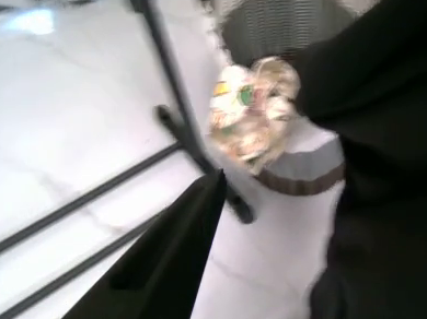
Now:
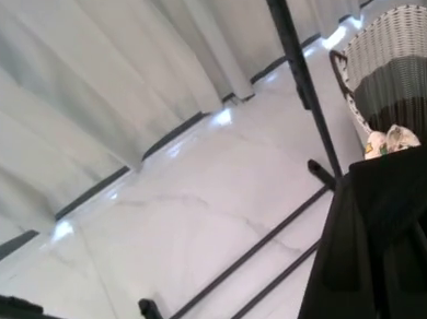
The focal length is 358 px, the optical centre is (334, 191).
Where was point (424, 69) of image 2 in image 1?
[329, 13]
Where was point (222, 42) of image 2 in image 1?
out of view
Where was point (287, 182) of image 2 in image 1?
[121, 131]
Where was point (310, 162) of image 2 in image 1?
[158, 108]
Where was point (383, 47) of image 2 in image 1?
out of view
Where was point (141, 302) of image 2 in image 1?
out of view
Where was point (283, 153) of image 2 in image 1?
[123, 89]
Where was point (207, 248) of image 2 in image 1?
out of view
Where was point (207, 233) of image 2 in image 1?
out of view
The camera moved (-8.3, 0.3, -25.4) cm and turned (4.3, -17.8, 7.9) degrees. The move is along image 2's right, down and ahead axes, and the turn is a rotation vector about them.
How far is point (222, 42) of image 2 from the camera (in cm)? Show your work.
In image 1: out of view, so can't triangulate
Depth ≈ 134.1 cm
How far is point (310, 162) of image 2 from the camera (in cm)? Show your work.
In image 1: (158, 108)
Lens distortion: small
With the camera's turn undone = (158, 108) rotated by (-4.3, 17.8, -7.9) degrees = (276, 158)
Shift in x = 276 - 310 = -34 px
Pixels from centre = 276 - 334 = -58 px
Depth = (focal length * move right - pixels from centre * move ahead) / shift = (358 * (-8.3) - (-58) * (-25.4)) / (-34) = (-2971.4 - 1473.2) / (-34) = -4444.6 / (-34) = 130.7 cm
